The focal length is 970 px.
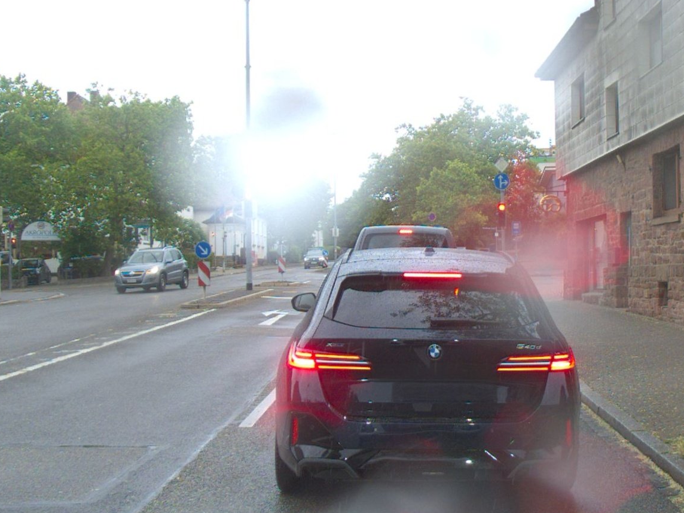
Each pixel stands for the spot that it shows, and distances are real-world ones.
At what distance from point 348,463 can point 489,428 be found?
0.78 meters

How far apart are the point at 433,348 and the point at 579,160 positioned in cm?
1993

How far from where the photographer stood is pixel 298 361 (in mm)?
5364

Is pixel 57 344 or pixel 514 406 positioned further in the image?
pixel 57 344

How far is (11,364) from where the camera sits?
12.9 metres

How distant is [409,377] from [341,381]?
1.24 feet

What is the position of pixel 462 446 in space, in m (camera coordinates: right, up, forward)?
(0.65, -0.98, 5.19)

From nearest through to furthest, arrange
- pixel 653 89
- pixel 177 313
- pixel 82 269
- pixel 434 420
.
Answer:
pixel 434 420 → pixel 653 89 → pixel 177 313 → pixel 82 269

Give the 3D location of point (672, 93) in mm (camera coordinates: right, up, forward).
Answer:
(5826, 2745, 16566)

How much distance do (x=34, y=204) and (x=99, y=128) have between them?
6.40m

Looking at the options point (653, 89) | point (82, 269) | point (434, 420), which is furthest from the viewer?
point (82, 269)

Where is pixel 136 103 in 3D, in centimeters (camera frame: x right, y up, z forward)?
(-1189, 845, 5741)

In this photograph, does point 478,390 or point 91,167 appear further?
point 91,167

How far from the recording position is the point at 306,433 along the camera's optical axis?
5351 millimetres

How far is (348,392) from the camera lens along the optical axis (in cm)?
531

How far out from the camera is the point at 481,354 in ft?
17.1

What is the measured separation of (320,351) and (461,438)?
0.89 meters

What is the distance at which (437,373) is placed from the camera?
17.2 feet

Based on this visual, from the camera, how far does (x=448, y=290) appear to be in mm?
5273

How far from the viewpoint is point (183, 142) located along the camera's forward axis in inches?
2417

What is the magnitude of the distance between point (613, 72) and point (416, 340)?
55.1 feet

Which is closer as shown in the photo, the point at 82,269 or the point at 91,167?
the point at 91,167

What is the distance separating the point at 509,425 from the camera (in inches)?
205
